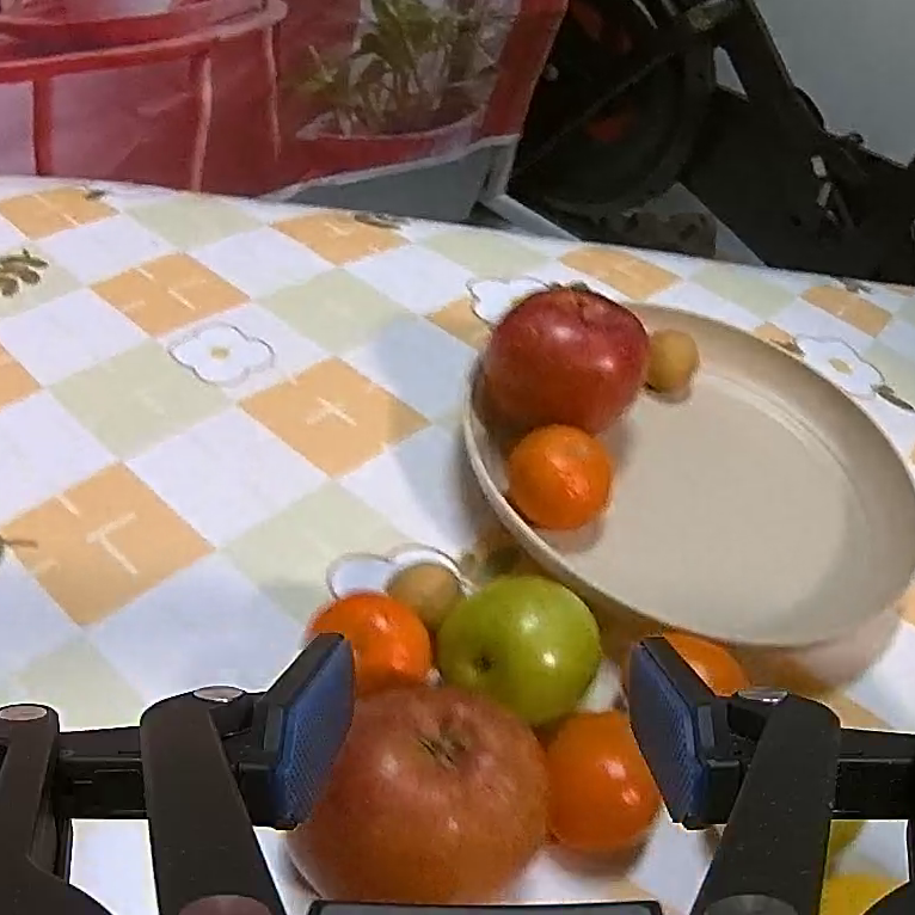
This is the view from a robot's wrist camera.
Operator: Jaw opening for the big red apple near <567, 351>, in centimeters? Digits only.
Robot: 6.1
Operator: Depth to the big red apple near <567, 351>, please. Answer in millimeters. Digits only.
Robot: 317
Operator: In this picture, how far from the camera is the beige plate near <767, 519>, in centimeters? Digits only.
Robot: 35.2
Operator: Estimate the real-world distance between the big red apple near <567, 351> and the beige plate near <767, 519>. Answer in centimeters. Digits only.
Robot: 11.3
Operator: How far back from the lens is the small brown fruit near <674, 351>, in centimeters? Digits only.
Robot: 39.2
